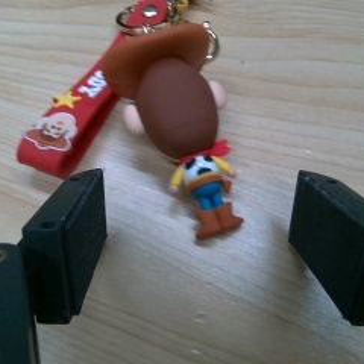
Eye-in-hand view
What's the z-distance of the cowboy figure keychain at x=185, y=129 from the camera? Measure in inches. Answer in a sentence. The depth of the cowboy figure keychain at x=185, y=129 is 4.0 in.
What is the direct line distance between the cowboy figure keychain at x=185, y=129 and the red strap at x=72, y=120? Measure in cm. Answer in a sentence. Between the cowboy figure keychain at x=185, y=129 and the red strap at x=72, y=120, the distance is 4.3 cm.
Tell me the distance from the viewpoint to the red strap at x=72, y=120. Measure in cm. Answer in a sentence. Relative to the camera, the red strap at x=72, y=120 sits at a depth of 11.6 cm.
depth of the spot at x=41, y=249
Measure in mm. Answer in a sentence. In this image, the depth of the spot at x=41, y=249 is roughly 63 mm.
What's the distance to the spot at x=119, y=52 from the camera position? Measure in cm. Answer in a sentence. The spot at x=119, y=52 appears at a camera distance of 10.6 cm.
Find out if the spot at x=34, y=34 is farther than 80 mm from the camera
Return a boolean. true
